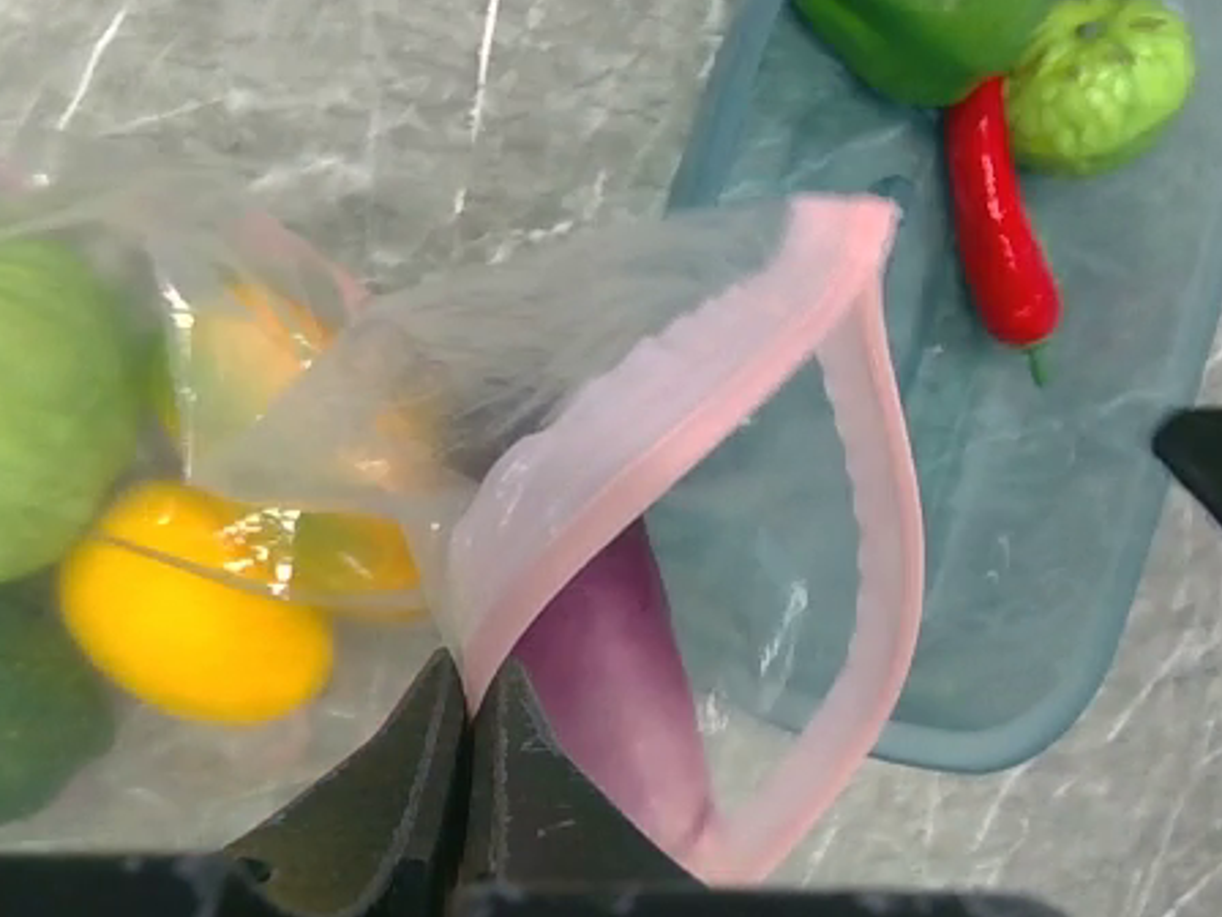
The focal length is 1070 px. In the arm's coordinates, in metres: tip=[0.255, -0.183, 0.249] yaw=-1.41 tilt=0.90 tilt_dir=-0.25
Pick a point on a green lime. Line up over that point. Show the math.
Green lime: at (1103, 80)
Where the gripper would land: (241, 574)
Offset right in the image ≈ 0.342 m
Offset up in the image ≈ 0.188 m
Image right, in the arm's axes = (cos(yaw), sin(yaw)) = (cos(-1.41), sin(-1.41)) = (0.160, -0.987)
Image up, in the arm's axes = (-sin(yaw), cos(yaw)) = (0.987, 0.160)
Move = offset right × image right + offset up × image up = 0.342 × (0.160, -0.987) + 0.188 × (0.987, 0.160) = (0.240, -0.307) m
Goal = tip + move = (0.255, -0.183) + (0.240, -0.307) = (0.495, -0.490) m
Length of the move = √(0.240² + (-0.307)²) = 0.390 m
Lined up before moving (within 0.02 m)? 0.390 ≥ 0.02, so no
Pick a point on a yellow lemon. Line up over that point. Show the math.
Yellow lemon: at (205, 648)
Where the gripper would land: (241, 574)
Offset right in the image ≈ -0.008 m
Offset up in the image ≈ -0.021 m
Image right, in the arm's axes = (cos(yaw), sin(yaw)) = (cos(-1.41), sin(-1.41)) = (0.160, -0.987)
Image up, in the arm's axes = (-sin(yaw), cos(yaw)) = (0.987, 0.160)
Move = offset right × image right + offset up × image up = -0.008 × (0.160, -0.987) + (-0.021) × (0.987, 0.160) = (-0.022, 0.005) m
Goal = tip + move = (0.255, -0.183) + (-0.022, 0.005) = (0.233, -0.178) m
Length of the move = √((-0.022)² + 0.005²) = 0.023 m
Lined up before moving (within 0.02 m)? 0.023 ≥ 0.02, so no
